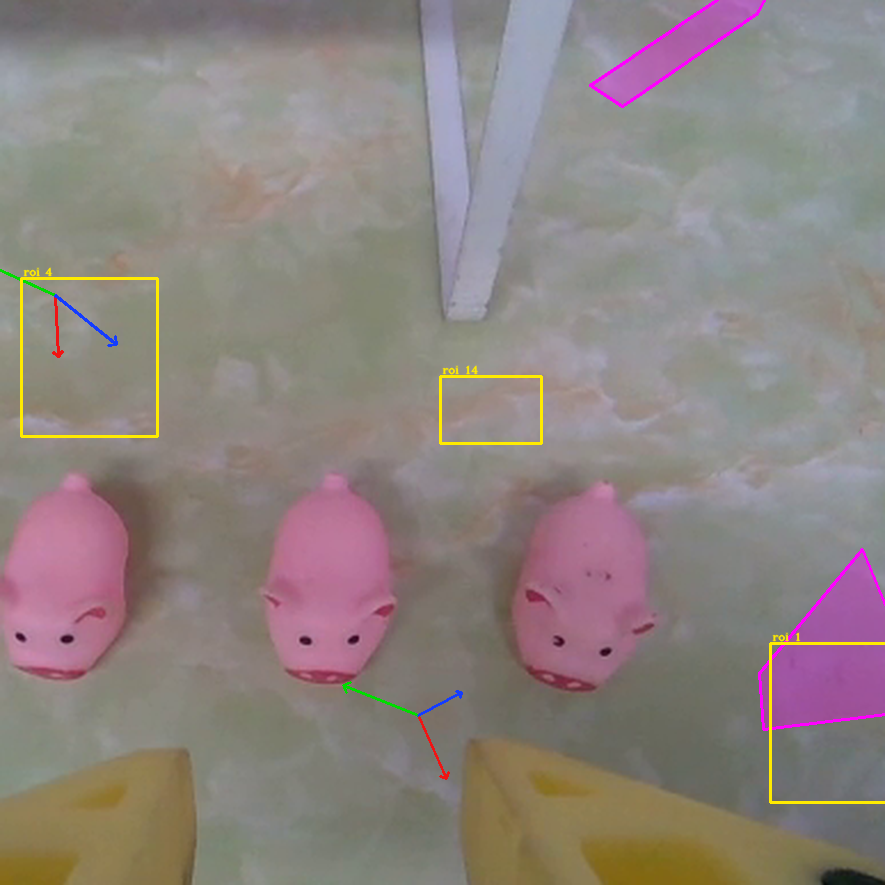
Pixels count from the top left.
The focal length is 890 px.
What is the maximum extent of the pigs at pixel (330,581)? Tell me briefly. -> Somewhere around 0.048 meters.
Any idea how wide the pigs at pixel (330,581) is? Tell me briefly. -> 0.031 meters, roughly.
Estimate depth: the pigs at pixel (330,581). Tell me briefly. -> Estimated at 0.214 meters.
